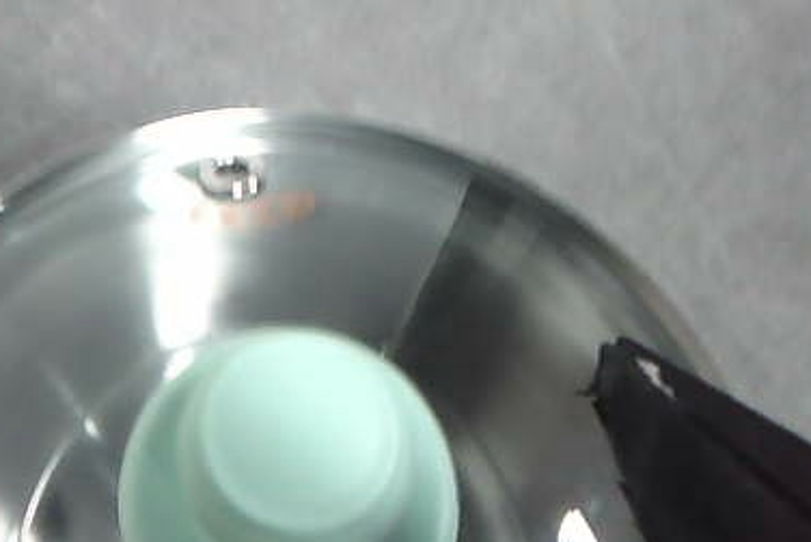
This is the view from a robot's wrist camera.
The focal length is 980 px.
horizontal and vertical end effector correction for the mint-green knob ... 3 mm right; 14 mm down
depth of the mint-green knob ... 125 mm
